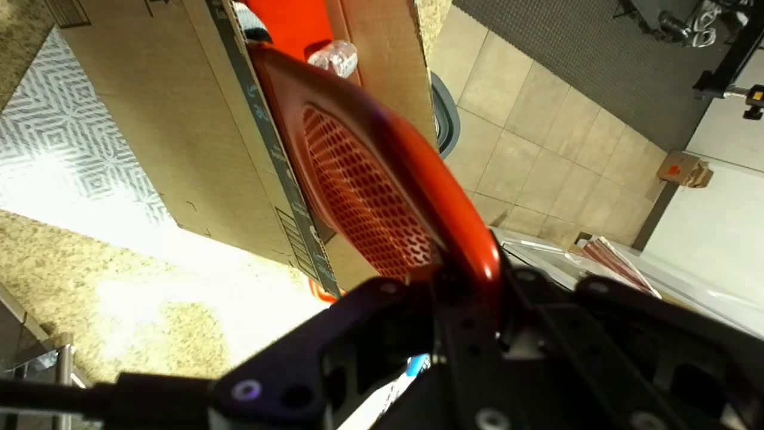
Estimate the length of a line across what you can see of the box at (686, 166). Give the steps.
Physical span ~ 22.1 cm
Edge pixels: (681, 184), (690, 155)
Span in pixels = sqrt((690 - 681)**2 + (184 - 155)**2) = 30 px
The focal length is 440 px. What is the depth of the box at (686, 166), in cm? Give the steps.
Distance from the camera = focal length * physical span / span in pixels = 440 * 22.1 / 30 = 324.1 cm
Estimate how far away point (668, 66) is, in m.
2.642
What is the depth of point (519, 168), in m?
2.318
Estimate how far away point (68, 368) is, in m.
0.540
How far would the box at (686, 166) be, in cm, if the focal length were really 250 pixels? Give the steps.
Distance from the camera = focal length * physical span / span in pixels = 250 * 22.1 / 30 = 184.2 cm
